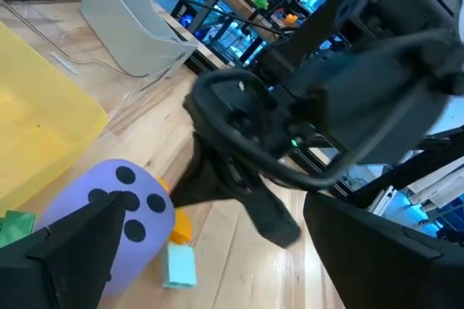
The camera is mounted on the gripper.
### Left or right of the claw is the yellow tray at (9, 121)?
Left

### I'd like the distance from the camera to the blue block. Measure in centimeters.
~26.6 centimetres

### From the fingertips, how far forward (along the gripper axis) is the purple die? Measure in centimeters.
~9.9 centimetres

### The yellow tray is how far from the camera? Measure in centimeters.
~27.8 centimetres

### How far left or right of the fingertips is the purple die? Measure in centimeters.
6.9 centimetres to the left

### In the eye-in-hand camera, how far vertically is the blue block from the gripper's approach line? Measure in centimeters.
14.6 centimetres down

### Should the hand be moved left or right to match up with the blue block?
Left

